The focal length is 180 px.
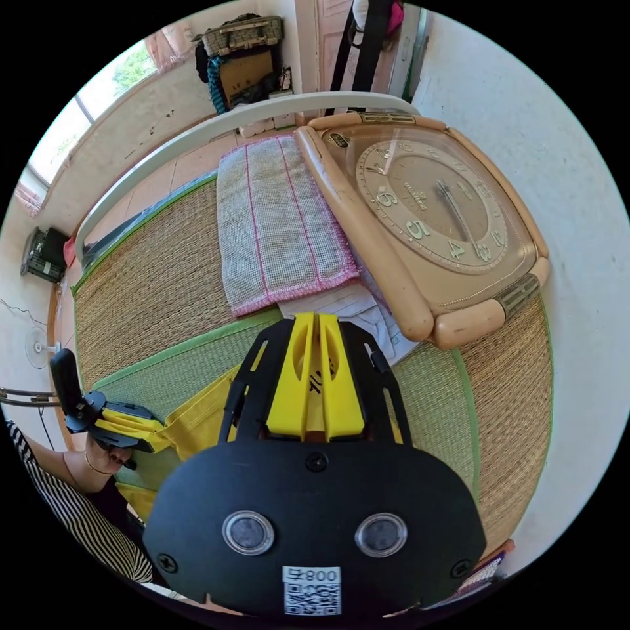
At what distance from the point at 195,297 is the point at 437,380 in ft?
1.184

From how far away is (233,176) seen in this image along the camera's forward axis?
0.238 m

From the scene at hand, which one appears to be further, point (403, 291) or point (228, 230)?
point (228, 230)

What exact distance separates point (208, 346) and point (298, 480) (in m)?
0.233

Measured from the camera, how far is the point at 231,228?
0.753 ft

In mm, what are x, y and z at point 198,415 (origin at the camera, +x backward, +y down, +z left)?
(-207, 133, 167)

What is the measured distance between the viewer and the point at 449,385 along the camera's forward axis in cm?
20.6

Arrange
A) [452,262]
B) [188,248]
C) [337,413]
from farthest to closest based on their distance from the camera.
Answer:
1. [188,248]
2. [452,262]
3. [337,413]

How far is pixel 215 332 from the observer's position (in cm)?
22.6

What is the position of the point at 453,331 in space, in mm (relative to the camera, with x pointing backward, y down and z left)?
(-149, 11, -132)

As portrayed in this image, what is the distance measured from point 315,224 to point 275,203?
71 mm

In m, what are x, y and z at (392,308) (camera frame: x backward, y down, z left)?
(-0.164, -0.012, -0.071)

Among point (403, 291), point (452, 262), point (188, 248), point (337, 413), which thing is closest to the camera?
point (337, 413)

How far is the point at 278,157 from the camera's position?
0.242 meters

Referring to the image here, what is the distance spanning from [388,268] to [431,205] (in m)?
0.164

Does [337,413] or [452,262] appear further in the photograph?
[452,262]

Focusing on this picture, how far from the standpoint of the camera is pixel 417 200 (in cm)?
21.0

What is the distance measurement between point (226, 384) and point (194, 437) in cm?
10.8

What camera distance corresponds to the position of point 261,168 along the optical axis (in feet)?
0.780

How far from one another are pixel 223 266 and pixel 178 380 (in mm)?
181

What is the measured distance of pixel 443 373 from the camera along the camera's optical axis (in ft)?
0.691

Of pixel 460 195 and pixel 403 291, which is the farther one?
pixel 460 195

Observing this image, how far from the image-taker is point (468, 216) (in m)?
0.202
